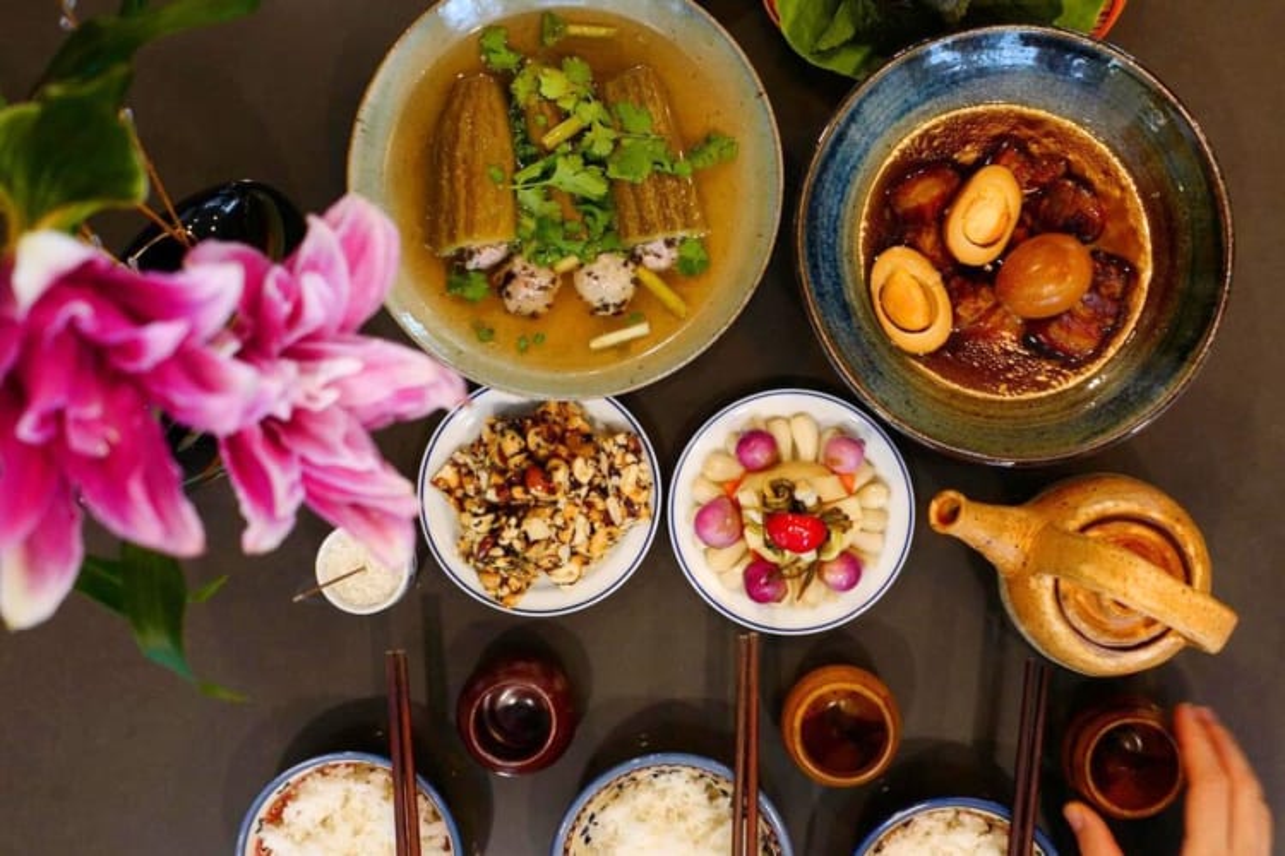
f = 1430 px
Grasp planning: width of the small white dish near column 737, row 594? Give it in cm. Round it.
roughly 13 centimetres
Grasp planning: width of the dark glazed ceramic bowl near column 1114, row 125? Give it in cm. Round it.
roughly 22 centimetres
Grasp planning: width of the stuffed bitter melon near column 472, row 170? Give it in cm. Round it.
roughly 4 centimetres
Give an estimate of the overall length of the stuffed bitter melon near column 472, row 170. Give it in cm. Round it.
It comes to about 9 centimetres.
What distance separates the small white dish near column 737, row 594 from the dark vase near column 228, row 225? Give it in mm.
Around 322 millimetres.
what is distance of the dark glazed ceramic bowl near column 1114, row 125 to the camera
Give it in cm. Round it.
It's about 72 centimetres away.
